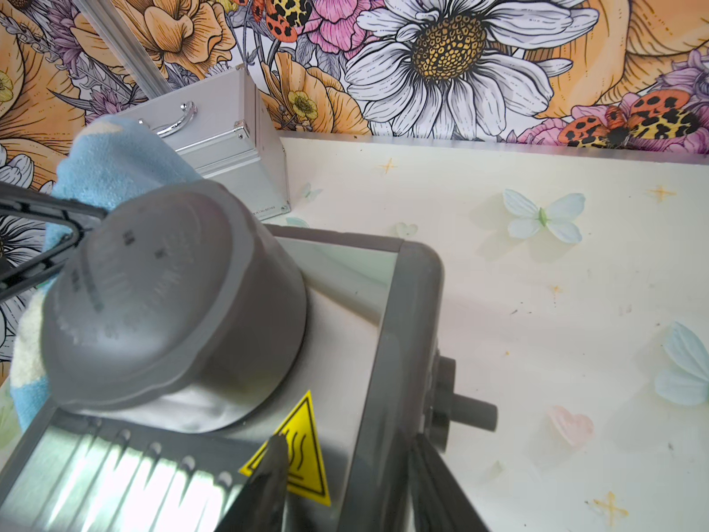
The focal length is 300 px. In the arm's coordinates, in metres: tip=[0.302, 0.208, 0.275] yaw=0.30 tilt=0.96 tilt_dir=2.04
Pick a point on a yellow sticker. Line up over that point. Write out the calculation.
Yellow sticker: at (308, 481)
Where the gripper would land: (351, 448)
Offset right in the image ≈ -0.012 m
Offset up in the image ≈ -0.009 m
Image right, in the arm's axes = (cos(yaw), sin(yaw)) = (cos(0.30), sin(0.30)) = (0.955, 0.296)
Image up, in the arm's axes = (-sin(yaw), cos(yaw)) = (-0.296, 0.955)
Move = offset right · image right + offset up · image up = -0.012 · (0.955, 0.296) + (-0.009) · (-0.296, 0.955) = (-0.009, -0.012) m
Goal = tip + move = (0.302, 0.208) + (-0.009, -0.012) = (0.293, 0.196) m
Length of the move = √((-0.009)² + (-0.012)²) = 0.015 m
Already lined up (within 0.02 m)? 0.015 < 0.02, so yes
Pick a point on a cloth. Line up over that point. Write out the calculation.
Cloth: at (119, 163)
Where the gripper would land: (351, 448)
Offset right in the image ≈ -0.120 m
Offset up in the image ≈ 0.120 m
Image right, in the arm's axes = (cos(yaw), sin(yaw)) = (cos(0.30), sin(0.30)) = (0.955, 0.296)
Image up, in the arm's axes = (-sin(yaw), cos(yaw)) = (-0.296, 0.955)
Move = offset right · image right + offset up · image up = -0.120 · (0.955, 0.296) + 0.120 · (-0.296, 0.955) = (-0.150, 0.079) m
Goal = tip + move = (0.302, 0.208) + (-0.150, 0.079) = (0.152, 0.287) m
Length of the move = √((-0.150)² + 0.079²) = 0.170 m
Already lined up (within 0.02 m)? 0.170 ≥ 0.02, so no
